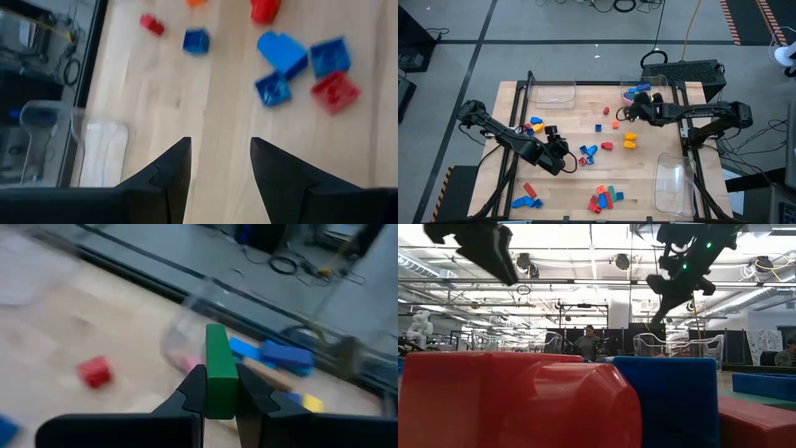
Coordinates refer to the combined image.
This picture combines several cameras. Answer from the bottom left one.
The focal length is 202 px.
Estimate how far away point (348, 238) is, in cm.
226.5
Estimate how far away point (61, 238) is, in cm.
40.1
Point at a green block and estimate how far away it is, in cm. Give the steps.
Position in the image: (219, 359)
Edges: (206, 371), (236, 371)
Apparent size = 236 - 206 = 30 px
Actual size ≈ 1.4 cm
Depth = focal length * actual size / apparent size = 202 * 1.4 / 30 = 9.4 cm
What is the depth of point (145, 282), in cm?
36.4
